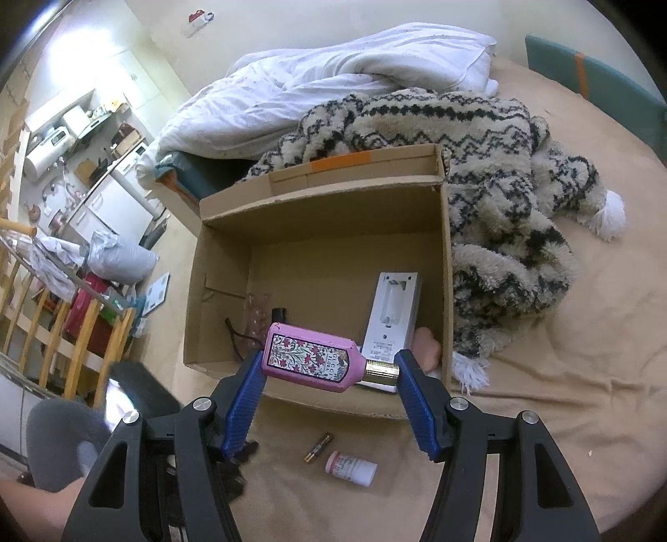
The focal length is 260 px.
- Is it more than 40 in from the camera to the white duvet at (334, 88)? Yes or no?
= No
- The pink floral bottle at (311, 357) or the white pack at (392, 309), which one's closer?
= pink floral bottle
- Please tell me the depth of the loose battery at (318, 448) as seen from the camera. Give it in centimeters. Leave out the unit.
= 24.4
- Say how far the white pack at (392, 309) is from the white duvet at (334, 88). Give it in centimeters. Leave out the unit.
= 52.8
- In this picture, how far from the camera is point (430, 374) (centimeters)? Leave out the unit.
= 22.4
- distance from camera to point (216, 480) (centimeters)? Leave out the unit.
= 4.7
